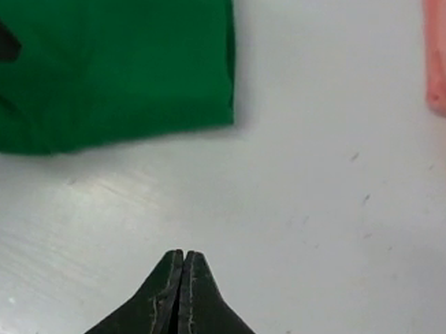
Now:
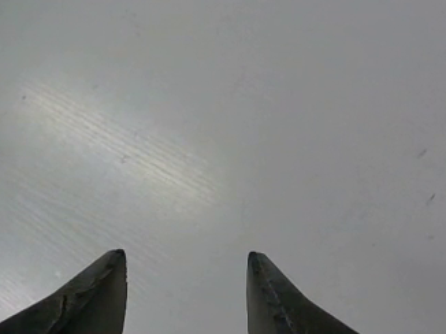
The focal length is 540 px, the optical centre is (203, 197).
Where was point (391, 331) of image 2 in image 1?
[338, 327]
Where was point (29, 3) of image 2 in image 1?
out of view
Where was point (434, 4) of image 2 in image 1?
[356, 16]
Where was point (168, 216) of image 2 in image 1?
[118, 234]
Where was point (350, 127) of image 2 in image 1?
[287, 136]
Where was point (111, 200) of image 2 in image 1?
[59, 222]
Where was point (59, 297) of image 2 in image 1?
on the gripper
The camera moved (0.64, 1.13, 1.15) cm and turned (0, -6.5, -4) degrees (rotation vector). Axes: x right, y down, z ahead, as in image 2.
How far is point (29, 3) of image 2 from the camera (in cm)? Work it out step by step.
In image 1: out of view, so can't triangulate
Estimated depth ≈ 48.5 cm
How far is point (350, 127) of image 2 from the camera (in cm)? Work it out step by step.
In image 1: (287, 136)
Lens distortion: small
Corrected for the turn = (287, 136) rotated by (0, 6.5, 4) degrees = (355, 143)
Shift in y = 143 - 127 = 16 px
Pixels from centre = 143 - 197 = -54 px
Depth = (focal length · move down - pixels from centre · move ahead) / shift = (540 · 1.13 - (-54) · 1.15) / 16 = (610.2 - (-62.1)) / 16 = 672.3 / 16 = 42.0 cm
